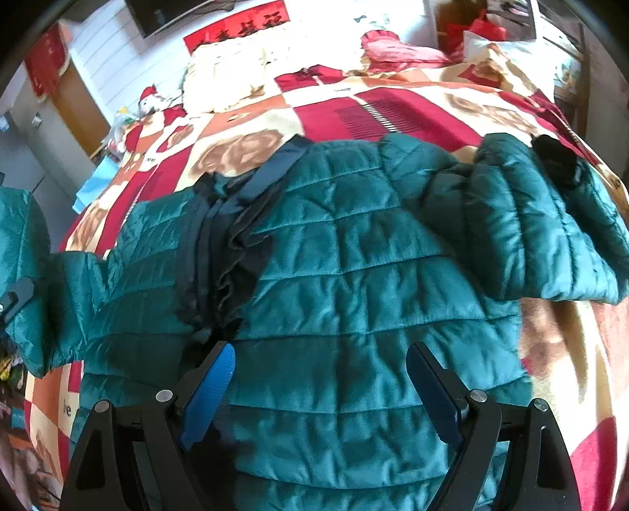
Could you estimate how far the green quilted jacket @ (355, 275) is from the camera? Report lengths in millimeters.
Around 177 millimeters.

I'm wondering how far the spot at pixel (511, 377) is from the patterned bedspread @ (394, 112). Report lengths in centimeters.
Around 42.8 centimeters.

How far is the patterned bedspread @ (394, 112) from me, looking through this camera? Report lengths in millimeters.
Around 370 millimeters.

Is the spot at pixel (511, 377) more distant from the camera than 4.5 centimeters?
Yes.

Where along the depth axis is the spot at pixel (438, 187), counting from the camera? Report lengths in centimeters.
Around 18.1 centimeters.

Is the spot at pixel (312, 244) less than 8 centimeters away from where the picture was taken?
No.

